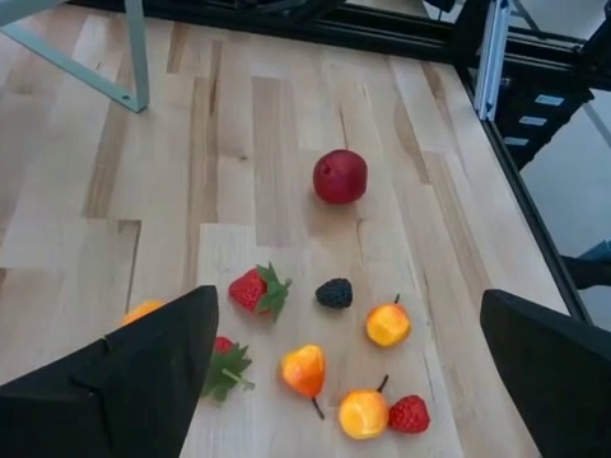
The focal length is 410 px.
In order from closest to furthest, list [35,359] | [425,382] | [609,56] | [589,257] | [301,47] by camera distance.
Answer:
[35,359], [425,382], [301,47], [609,56], [589,257]

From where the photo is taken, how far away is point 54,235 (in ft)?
0.97

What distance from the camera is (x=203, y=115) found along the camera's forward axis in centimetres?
39.6

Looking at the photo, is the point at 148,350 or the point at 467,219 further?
the point at 467,219

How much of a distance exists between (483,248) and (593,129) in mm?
2239

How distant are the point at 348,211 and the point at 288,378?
0.16 metres

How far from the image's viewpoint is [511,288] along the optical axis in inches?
14.05

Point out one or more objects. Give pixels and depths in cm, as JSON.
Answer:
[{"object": "small fruit", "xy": [304, 369], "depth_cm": 25.4}]

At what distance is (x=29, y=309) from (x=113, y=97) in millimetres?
209

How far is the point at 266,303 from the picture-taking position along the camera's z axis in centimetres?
27.6

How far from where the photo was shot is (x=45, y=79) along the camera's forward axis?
378 millimetres

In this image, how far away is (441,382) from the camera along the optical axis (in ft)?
0.96

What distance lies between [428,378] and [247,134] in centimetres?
26.5

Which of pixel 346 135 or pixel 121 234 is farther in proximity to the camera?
pixel 346 135

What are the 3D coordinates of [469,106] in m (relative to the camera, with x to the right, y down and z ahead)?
(0.203, -0.152, 0.507)

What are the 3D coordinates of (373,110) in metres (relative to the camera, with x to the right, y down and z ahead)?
(0.076, -0.133, 0.459)

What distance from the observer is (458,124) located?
479mm

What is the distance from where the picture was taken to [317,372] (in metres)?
0.26
